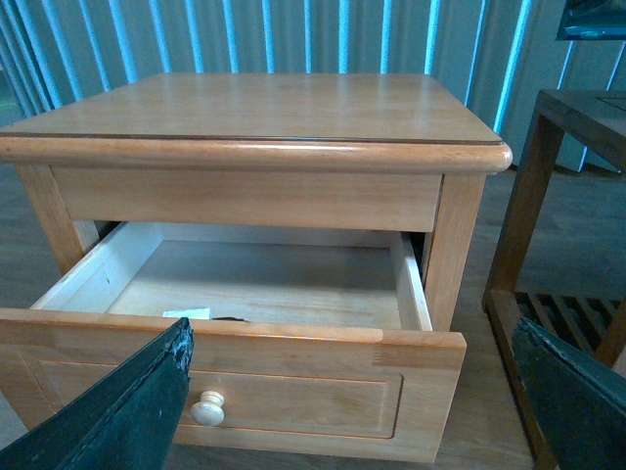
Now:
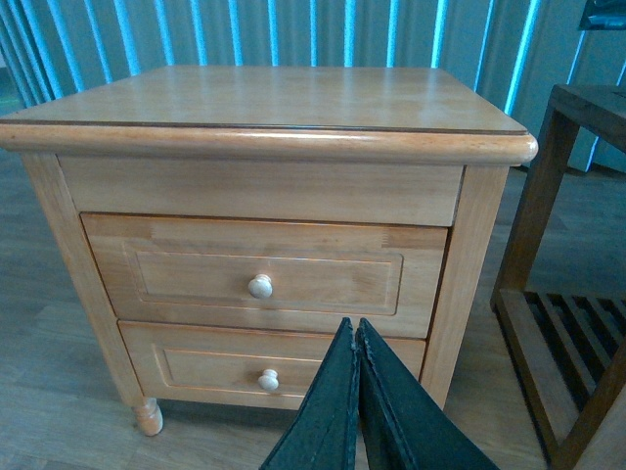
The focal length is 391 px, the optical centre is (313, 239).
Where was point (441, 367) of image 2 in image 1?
hidden
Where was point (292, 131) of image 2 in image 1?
[277, 142]
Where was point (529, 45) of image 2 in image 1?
[521, 48]
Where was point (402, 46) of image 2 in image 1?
[395, 49]
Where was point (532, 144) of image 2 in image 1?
[507, 153]
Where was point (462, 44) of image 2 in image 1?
[454, 47]
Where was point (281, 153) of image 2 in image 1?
[266, 163]
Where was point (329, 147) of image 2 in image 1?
[312, 157]
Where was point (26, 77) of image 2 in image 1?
[23, 82]
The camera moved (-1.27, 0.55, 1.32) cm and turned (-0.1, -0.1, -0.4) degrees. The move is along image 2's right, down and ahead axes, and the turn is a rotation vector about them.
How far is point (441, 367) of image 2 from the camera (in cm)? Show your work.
In image 1: hidden, so can't triangulate
Depth by eye: about 46.7 cm
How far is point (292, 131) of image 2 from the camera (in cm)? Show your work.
In image 1: (277, 142)
Lens distortion: small
With the camera's turn undone = (277, 142) rotated by (0.1, 0.1, 0.4) degrees = (278, 141)
Shift in x = 278 - 292 = -14 px
Pixels from centre = 278 - 313 = -35 px
Depth = (focal length * move right - pixels from centre * move ahead) / shift = (391 * (-1.27) - (-35) * 1.32) / (-14) = (-496.57 - (-46.2)) / (-14) = -450.37 / (-14) = 32.2 cm
